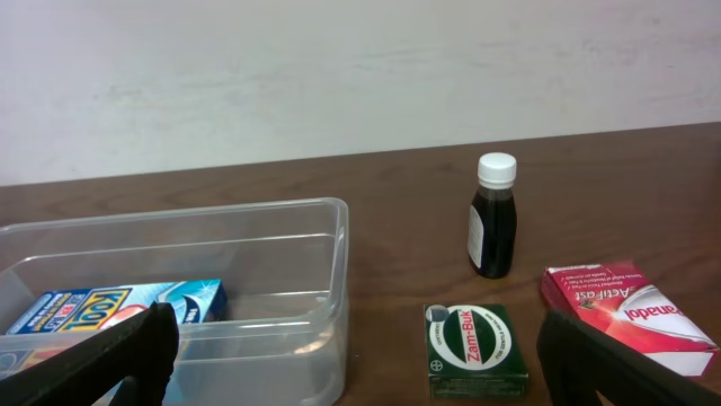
I'm trying to aim at the green Zam-Buk box at <475, 347> — tell me the sideways and up/down shift. (in cm) Use signs: + is right and up. Answer: [+8.1, -12.4]
What is the lateral distance, with direction, from the gripper tips to the red box at <625, 310>? (in cm) Positive means right. Answer: +18.6
Looking down from my wrist, is the dark bottle at <493, 220> off to my left? Reply YES or NO. Answer: NO
How far must the end effector move forward until its tips are level with the dark bottle at <493, 220>? (in cm) Answer: 20.3
Teleop check — nudging the hand 6 cm forward, would it still be short of the red box at <625, 310>? Reply YES or NO. Answer: YES
